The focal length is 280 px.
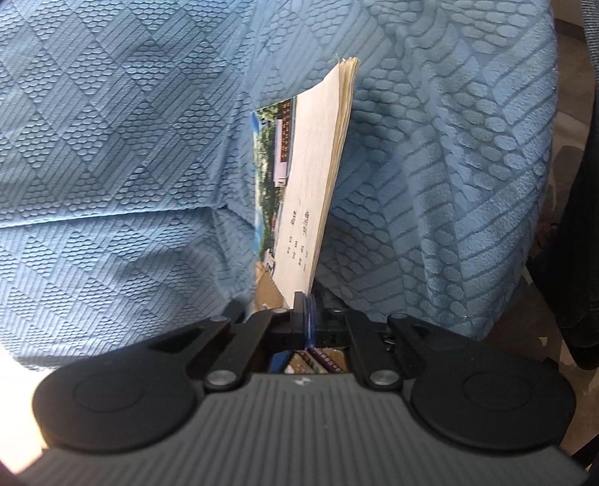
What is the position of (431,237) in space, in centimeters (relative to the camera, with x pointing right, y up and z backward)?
(7.5, 0.2, -15.4)

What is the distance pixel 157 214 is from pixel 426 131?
38.1 cm

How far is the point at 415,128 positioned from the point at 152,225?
380 millimetres

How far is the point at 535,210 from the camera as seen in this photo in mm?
108

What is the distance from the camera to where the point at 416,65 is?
13.5 cm

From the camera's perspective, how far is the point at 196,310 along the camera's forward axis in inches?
18.50

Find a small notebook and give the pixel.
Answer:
[310,187]

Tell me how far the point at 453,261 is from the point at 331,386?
0.120 meters

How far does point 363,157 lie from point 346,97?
0.083 metres

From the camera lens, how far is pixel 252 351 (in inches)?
2.80

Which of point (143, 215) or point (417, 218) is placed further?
point (143, 215)

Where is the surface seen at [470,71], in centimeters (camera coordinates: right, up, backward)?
(8.7, 9.1, -10.9)

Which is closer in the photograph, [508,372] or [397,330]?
[508,372]

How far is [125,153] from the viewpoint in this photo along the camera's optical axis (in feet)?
1.114

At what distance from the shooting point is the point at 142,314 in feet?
1.356

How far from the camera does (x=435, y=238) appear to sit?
152 millimetres

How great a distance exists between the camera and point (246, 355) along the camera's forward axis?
0.068 metres

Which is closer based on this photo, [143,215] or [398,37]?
[398,37]
